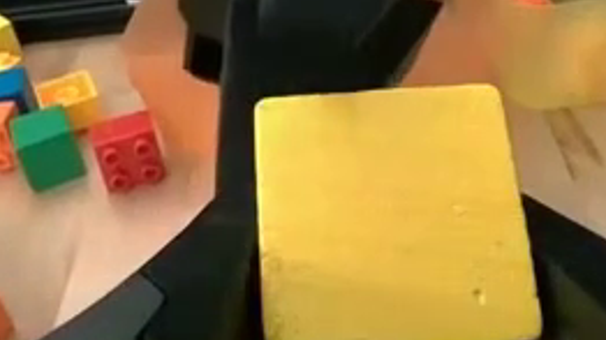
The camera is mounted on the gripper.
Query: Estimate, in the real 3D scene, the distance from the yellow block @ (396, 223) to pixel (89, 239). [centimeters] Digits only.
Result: 30.3
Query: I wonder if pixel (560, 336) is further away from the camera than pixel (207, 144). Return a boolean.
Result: false
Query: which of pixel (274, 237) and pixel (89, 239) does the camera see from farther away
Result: pixel (89, 239)
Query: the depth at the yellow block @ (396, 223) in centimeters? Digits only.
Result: 8.3
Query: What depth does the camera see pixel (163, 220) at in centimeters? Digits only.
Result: 36.7
